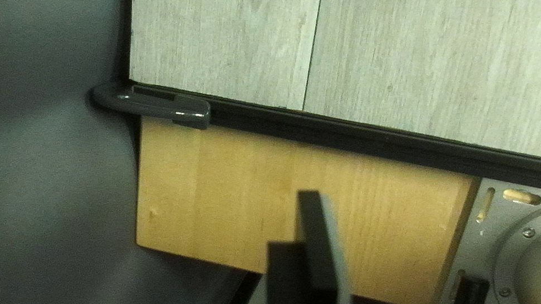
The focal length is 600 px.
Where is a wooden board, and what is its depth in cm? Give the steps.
Pixel: (223, 176)
Opposite edges: (140, 175), (454, 245)
Size in the image = √((454 - 140)² + (245 - 175)²) = 322 px
Actual size ≈ 28.9 cm
Distance = focal length · actual size / size in the image = 600 · 28.9 / 322 = 53.9 cm
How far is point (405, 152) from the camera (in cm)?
48.4
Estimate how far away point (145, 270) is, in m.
0.615
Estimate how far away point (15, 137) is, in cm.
42.0
